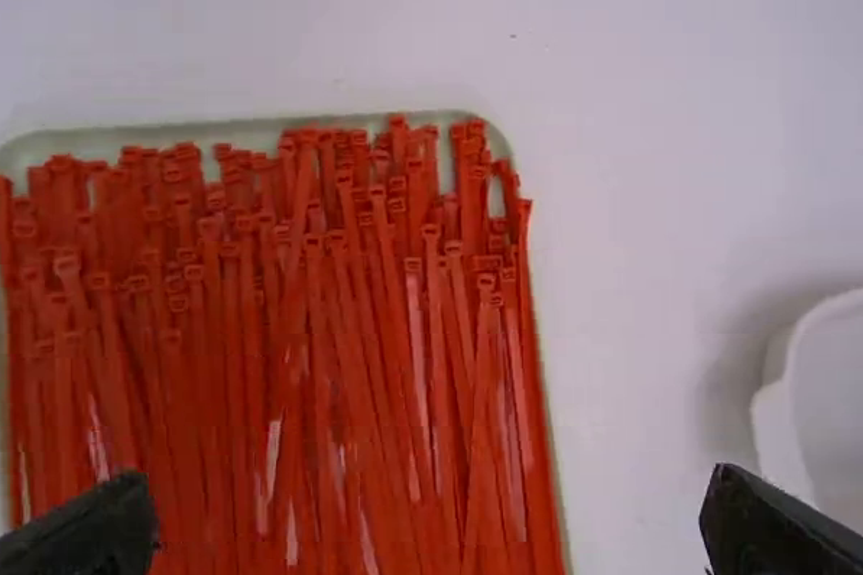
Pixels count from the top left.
(1) If you stood in front of the camera, facing it, which way, right or left, would you turn your head to look straight at the tray seen at [140, 132]? Format: JSON
Solution: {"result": "right"}
(2) Moving the white dish seen at [837, 405] which way, left or right, would make it less off-centre in the picture? Format: JSON
Solution: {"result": "left"}
